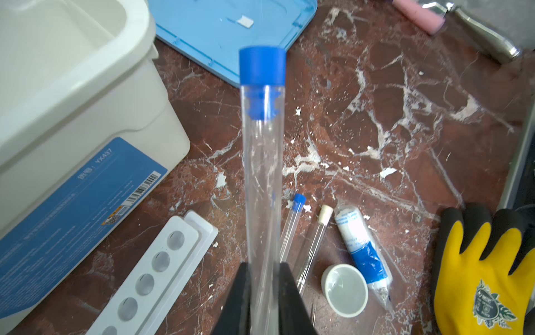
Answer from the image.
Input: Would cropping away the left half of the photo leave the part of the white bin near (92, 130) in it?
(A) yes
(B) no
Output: B
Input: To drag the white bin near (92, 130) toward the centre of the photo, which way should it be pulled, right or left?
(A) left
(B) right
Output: B
